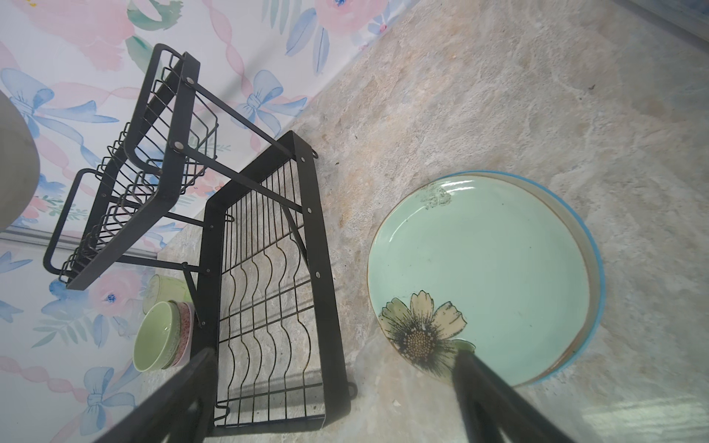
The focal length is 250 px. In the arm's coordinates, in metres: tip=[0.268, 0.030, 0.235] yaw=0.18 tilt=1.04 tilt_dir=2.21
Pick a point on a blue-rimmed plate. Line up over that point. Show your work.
Blue-rimmed plate: pixel (597, 276)
Spot straight below the gripper: (460, 345)
Offset right in the picture ≈ 0.117 m
Offset up in the picture ≈ 0.049 m
Picture right, in the arm's axes = (cos(yaw), sin(yaw)) = (cos(0.18), sin(0.18)) = (0.984, 0.179)
Picture up, in the arm's axes = (-sin(yaw), cos(yaw)) = (-0.179, 0.984)
Move = offset right × picture right + offset up × picture up = 0.117 × (0.984, 0.179) + 0.049 × (-0.179, 0.984) = (0.106, 0.069) m
Target = tip + move = (0.268, 0.030) + (0.106, 0.069) = (0.374, 0.099) m
Length of the move = √(0.106² + 0.069²) = 0.126 m
Lined up already (within 0.02 m)? 0.126 ≥ 0.02, so no
